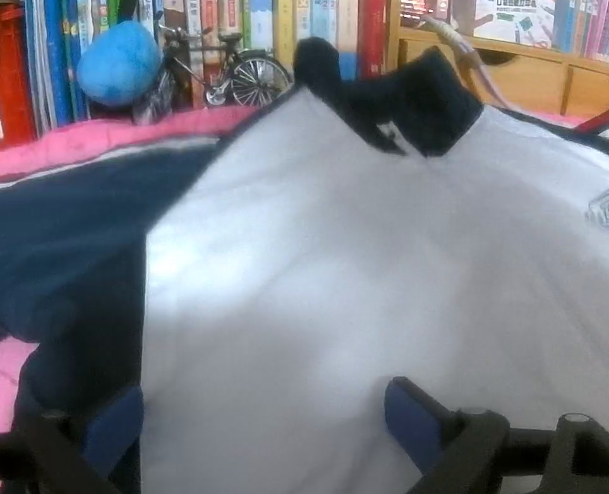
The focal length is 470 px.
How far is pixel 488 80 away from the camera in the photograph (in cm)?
45.3

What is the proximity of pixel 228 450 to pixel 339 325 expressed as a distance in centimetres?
6.4

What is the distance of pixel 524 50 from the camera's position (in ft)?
1.555

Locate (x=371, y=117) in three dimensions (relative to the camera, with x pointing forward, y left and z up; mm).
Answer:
(381, -56, 108)

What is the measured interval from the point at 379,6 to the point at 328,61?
120mm

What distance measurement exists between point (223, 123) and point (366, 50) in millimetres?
181

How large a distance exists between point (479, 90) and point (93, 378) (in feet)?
1.554

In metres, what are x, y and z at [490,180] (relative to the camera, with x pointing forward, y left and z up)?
(0.296, -0.124, 0.046)

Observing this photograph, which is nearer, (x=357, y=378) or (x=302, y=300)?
(x=357, y=378)

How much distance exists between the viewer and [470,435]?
0.085m

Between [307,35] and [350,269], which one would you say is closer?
[350,269]

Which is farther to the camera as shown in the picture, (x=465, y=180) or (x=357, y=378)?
(x=465, y=180)

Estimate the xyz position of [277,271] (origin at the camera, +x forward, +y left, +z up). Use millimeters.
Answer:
(199, 11, -10)

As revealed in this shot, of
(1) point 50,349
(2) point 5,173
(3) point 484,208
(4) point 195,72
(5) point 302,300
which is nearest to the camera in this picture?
(1) point 50,349

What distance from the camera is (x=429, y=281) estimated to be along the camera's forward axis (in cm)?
19.4

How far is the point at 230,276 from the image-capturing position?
19.5 centimetres

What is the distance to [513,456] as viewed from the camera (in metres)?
0.082

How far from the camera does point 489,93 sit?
0.465m

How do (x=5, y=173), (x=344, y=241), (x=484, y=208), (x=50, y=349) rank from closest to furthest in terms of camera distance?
(x=50, y=349) → (x=344, y=241) → (x=484, y=208) → (x=5, y=173)

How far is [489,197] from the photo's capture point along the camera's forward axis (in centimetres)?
27.2

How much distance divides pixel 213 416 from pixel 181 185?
0.522ft

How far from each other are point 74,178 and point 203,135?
11.3 cm

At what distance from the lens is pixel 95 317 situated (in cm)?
16.1
